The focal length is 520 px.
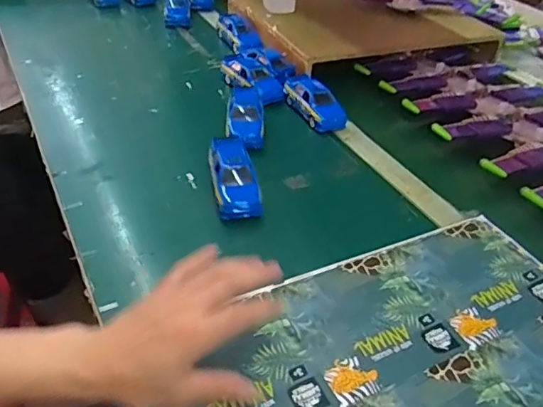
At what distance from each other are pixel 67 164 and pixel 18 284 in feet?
1.261

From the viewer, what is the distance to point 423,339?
50.4 centimetres

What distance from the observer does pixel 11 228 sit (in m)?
0.934

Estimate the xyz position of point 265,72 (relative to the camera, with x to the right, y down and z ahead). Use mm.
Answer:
(-10, -221, 883)

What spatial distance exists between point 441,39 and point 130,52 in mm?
613

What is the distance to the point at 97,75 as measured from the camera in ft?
2.980

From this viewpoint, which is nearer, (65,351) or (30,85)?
(65,351)

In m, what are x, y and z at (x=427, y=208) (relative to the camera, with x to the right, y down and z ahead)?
(0.199, 0.007, 0.667)

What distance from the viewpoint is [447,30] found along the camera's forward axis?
3.479 feet

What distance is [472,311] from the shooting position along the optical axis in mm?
536

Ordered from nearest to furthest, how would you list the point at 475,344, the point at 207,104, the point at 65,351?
1. the point at 65,351
2. the point at 475,344
3. the point at 207,104

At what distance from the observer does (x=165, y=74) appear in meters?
0.925

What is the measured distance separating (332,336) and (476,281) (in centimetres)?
18.4

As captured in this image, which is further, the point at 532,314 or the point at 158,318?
the point at 532,314

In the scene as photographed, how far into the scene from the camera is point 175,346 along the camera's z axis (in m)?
0.419

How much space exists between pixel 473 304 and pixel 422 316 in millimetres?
63

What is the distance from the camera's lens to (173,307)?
432 mm

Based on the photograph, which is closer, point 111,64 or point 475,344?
point 475,344

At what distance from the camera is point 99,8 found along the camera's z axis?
1.209m

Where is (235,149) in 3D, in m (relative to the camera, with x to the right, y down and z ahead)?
(-0.047, -0.071, 0.681)

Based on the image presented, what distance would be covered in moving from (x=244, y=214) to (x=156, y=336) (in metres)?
0.231

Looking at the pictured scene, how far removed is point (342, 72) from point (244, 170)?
406 millimetres

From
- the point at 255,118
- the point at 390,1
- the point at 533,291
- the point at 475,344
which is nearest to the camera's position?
the point at 475,344
